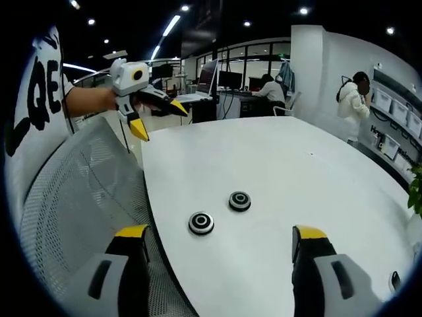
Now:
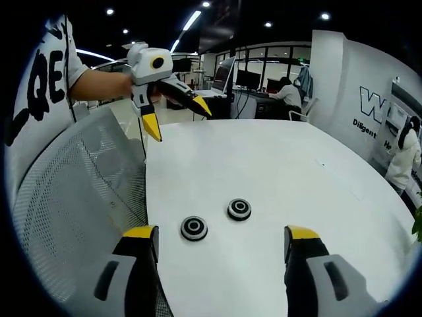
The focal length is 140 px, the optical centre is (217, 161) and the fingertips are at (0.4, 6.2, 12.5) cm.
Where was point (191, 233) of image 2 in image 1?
[199, 227]
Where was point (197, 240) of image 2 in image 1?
[205, 233]
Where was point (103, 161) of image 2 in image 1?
[104, 170]
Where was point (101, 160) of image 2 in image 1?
[102, 169]
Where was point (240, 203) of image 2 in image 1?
[240, 195]
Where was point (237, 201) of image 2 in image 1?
[236, 193]
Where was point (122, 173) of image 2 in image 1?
[123, 181]
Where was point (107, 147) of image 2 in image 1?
[106, 156]
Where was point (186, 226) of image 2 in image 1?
[194, 221]
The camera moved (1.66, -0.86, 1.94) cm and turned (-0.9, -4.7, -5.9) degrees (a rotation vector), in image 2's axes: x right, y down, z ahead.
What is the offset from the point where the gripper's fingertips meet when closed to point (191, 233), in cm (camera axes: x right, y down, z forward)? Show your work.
In image 1: (199, 227)
Lens distortion: significant, but it mostly cancels in the depth
With the camera's turn undone = (199, 227) rotated by (0.9, 4.7, 5.9) degrees = (204, 222)
Parallax in x = 204 - 191 = 13 px
Pixels from centre = 204 - 217 = -13 px
Depth = (focal length · move right - pixels from centre · move ahead) / parallax = (140 · 1.66 - (-13) · 1.94) / 13 = (232.4 - (-25.22)) / 13 = 257.62 / 13 = 19.8 cm
Right of the camera ≈ -4.1 cm
Down from the camera ≈ 11.4 cm
Offset = (right, down, depth) - fingertips = (-4.1, 11.4, 19.8) - (0.4, 6.2, 12.5) = (-4.5, 5.2, 7.3) cm
Between the fingers? no
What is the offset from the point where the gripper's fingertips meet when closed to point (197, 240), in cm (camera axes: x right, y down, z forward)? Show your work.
In image 1: (205, 233)
Lens distortion: too large to triangulate
Estimated depth ≈ 19.1 cm
Right of the camera ≈ -3.1 cm
Down from the camera ≈ 12.2 cm
Offset = (right, down, depth) - fingertips = (-3.1, 12.2, 19.1) - (0.4, 6.2, 12.5) = (-3.5, 6.0, 6.6) cm
Between the fingers? no
